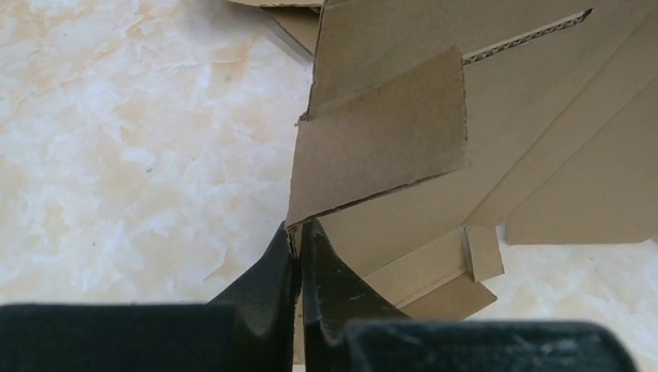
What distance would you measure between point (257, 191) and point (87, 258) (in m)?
0.122

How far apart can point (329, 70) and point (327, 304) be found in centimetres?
5.0

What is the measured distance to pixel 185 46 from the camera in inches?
15.17

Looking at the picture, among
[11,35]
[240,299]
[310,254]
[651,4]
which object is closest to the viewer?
[240,299]

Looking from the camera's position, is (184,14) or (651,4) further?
(184,14)

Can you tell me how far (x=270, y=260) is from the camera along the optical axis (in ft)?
0.350

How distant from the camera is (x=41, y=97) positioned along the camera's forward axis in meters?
0.345

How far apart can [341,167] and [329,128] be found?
0.45 inches

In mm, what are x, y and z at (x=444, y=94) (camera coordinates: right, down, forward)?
(23, -19, 96)

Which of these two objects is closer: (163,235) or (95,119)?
(163,235)

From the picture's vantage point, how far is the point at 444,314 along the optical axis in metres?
0.302

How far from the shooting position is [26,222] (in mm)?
301

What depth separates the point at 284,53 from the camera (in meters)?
0.395

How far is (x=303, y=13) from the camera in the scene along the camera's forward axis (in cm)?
39.3

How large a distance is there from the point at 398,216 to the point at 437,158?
142 mm

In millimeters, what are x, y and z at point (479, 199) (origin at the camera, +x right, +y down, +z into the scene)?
(86, 8, 272)

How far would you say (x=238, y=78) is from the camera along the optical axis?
0.378m

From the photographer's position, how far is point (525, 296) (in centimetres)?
32.6

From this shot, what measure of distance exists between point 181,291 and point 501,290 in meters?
0.215

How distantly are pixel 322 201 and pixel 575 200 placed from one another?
0.242m

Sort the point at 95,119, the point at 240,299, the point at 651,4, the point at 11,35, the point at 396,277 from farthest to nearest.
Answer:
1. the point at 11,35
2. the point at 95,119
3. the point at 396,277
4. the point at 651,4
5. the point at 240,299

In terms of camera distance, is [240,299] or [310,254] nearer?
[240,299]

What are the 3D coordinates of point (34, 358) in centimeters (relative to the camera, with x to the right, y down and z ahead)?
(-2.0, 1.2, 3.1)
